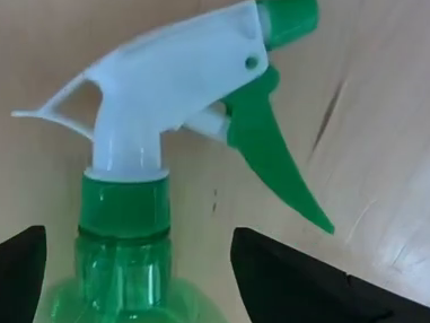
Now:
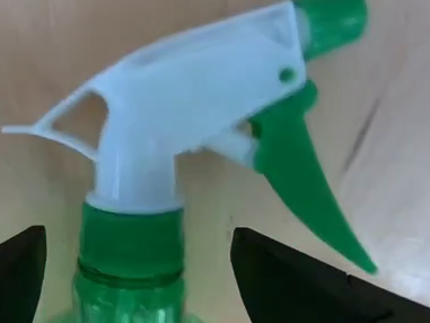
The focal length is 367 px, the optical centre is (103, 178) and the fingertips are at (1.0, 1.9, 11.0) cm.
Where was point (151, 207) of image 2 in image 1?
[140, 177]
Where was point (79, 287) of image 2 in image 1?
[80, 247]
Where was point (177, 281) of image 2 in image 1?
[164, 240]
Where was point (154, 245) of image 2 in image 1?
[143, 209]
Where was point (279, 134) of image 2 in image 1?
[247, 113]
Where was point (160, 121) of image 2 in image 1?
[145, 105]
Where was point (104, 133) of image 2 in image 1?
[99, 115]
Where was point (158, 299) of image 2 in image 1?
[147, 255]
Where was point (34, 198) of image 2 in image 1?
[40, 177]
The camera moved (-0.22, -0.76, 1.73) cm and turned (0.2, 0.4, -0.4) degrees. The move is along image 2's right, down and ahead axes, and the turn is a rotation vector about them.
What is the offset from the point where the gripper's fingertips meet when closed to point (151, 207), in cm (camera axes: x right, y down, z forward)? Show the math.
Same point in image 1: (140, 177)
Lens distortion: small
Without the rotation = (140, 177) rotated by (-0.2, -0.4, 0.4) degrees = (137, 179)
Parallax in y = 179 - 207 = -28 px
Pixels from centre = 179 - 178 = 1 px
Depth = (focal length * move down - pixels from centre * move ahead) / parallax = (367 * (-0.76) - 1 * 1.73) / (-28) = (-278.92 - 1.73) / (-28) = -280.65 / (-28) = 10.0 cm
Right of the camera = (x - centre x) * depth / focal length = (151 - 103) * 10.0 / 367 = 1.3 cm
Down from the camera = (y - centre y) * depth / focal length = (207 - 178) * 10.0 / 367 = 0.8 cm
Offset = (right, down, depth) - fingertips = (1.3, 0.8, 10.0) - (1.0, 1.9, 11.0) = (0.3, -1.1, -1.0) cm
Would the fingertips close on that exact spot? maybe
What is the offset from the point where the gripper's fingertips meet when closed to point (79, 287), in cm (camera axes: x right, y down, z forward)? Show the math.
Same point in image 1: (80, 247)
Lens distortion: small
Without the rotation = (80, 247) rotated by (-0.2, -0.4, 0.4) degrees = (77, 248)
Parallax in y = 248 - 287 = -39 px
Pixels from centre = 248 - 178 = 70 px
Depth = (focal length * move down - pixels from centre * move ahead) / parallax = (367 * (-0.76) - 70 * 1.73) / (-39) = (-278.92 - 121.1) / (-39) = -400.02 / (-39) = 10.3 cm
Right of the camera = (x - centre x) * depth / focal length = (79 - 103) * 10.3 / 367 = -0.7 cm
Down from the camera = (y - centre y) * depth / focal length = (287 - 178) * 10.3 / 367 = 3.1 cm
Offset = (right, down, depth) - fingertips = (-0.7, 3.1, 10.3) - (1.0, 1.9, 11.0) = (-1.7, 1.2, -0.7) cm
Would the fingertips close on that exact spot? yes
